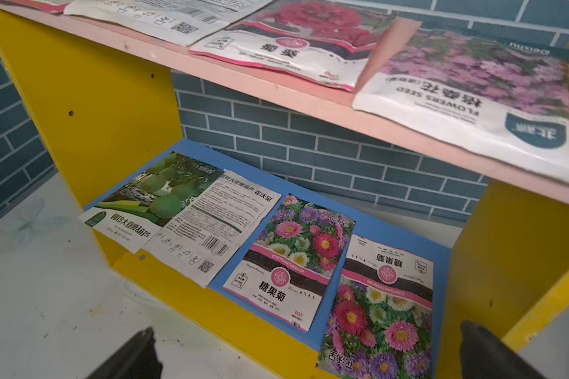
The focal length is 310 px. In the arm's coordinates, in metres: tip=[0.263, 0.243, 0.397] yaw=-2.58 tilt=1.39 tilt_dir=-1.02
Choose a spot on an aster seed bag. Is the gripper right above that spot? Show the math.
Aster seed bag: pixel (380, 325)
Spot straight below the gripper: below the picture
Offset right in the picture ≈ 0.103 m
Offset up in the picture ≈ 0.135 m
Picture right, in the arm's axes = (cos(yaw), sin(yaw)) = (cos(-2.58), sin(-2.58)) = (-0.846, -0.533)
Picture up, in the arm's axes = (-sin(yaw), cos(yaw)) = (0.533, -0.846)
Move = offset right × picture right + offset up × picture up = 0.103 × (-0.846, -0.533) + 0.135 × (0.533, -0.846) = (-0.015, -0.169) m
Goal = tip + move = (0.263, 0.243) + (-0.015, -0.169) = (0.248, 0.074) m
Length of the move = √((-0.015)² + (-0.169)²) = 0.170 m
Lined up (within 0.02 m)? 0.170 ≥ 0.02, so no
